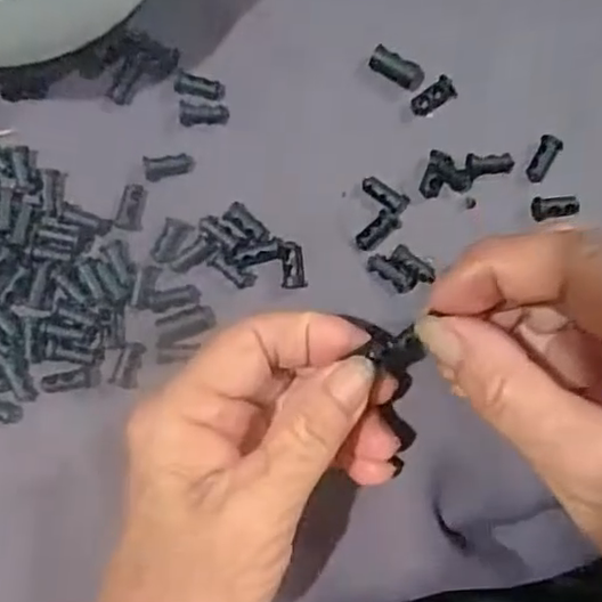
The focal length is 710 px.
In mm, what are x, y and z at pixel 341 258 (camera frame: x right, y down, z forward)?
(15, -16, 266)

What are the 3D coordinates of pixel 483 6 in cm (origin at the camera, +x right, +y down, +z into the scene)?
(7.0, -11.2, 27.8)

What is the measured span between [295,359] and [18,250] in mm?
112

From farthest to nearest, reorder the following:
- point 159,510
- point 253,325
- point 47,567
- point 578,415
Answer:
point 47,567
point 253,325
point 159,510
point 578,415

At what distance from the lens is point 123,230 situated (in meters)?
0.268

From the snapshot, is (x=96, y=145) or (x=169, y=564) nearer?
(x=169, y=564)

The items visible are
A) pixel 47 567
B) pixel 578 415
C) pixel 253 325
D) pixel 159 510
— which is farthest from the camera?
pixel 47 567

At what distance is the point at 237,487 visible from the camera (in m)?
0.201

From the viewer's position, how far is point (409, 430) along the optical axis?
9.93 inches

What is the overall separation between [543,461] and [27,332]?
18.2 centimetres

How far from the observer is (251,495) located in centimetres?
20.0

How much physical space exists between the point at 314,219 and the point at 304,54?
0.063m

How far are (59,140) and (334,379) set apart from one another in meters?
0.140

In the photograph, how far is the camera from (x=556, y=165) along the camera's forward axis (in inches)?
10.66

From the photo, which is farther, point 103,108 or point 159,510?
point 103,108

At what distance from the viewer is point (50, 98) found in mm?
270

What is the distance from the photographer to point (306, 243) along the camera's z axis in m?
0.269

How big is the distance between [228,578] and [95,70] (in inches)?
7.38

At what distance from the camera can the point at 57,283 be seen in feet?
0.857

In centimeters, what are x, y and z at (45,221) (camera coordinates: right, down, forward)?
(-9.3, -2.9, 26.4)

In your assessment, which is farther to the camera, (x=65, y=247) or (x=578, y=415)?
(x=65, y=247)

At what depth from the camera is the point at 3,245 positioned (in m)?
0.262

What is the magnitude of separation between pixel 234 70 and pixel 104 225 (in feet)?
0.250
